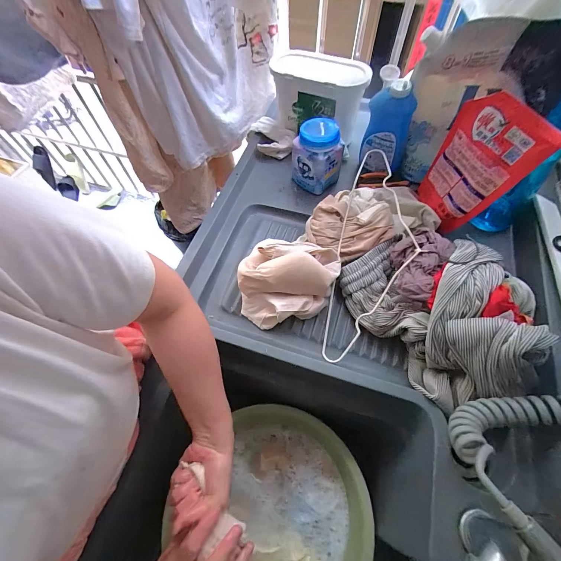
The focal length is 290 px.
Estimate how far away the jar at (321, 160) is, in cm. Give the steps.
Edge pixels: (324, 117), (310, 193)
Real size ≈ 15.8 cm
Size in pixels = √((324 − 310)² + (193 − 117)²) = 77 px
Depth = focal length × real size ÷ size in pixels = 290 × 15.8 ÷ 77 = 59.5 cm
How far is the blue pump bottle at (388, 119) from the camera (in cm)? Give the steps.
Edge pixels: (397, 78), (379, 171)
Real size ≈ 18.2 cm
Size in pixels = √((397 − 379)² + (171 − 78)²) = 95 px
Depth = focal length × real size ÷ size in pixels = 290 × 18.2 ÷ 95 = 55.6 cm
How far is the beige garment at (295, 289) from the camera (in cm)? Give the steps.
Edge pixels: (237, 272), (340, 272)
Real size ≈ 17.3 cm
Size in pixels = 340 − 237 = 103 px
Depth = focal length × real size ÷ size in pixels = 290 × 17.3 ÷ 103 = 48.7 cm
